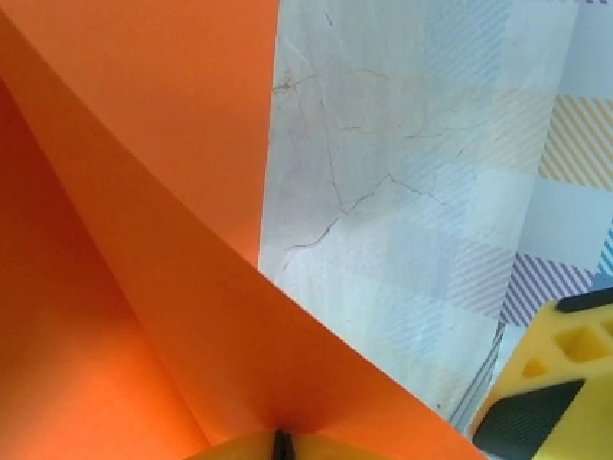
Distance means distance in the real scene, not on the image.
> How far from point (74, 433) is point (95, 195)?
Around 4.9 cm, point to point.
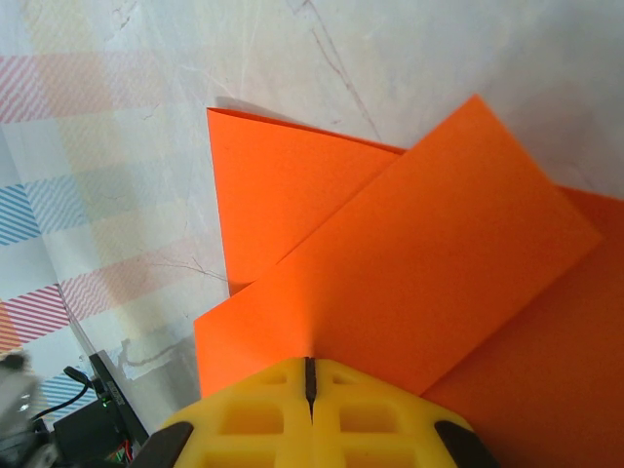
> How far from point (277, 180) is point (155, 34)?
Around 5.9 cm, point to point.
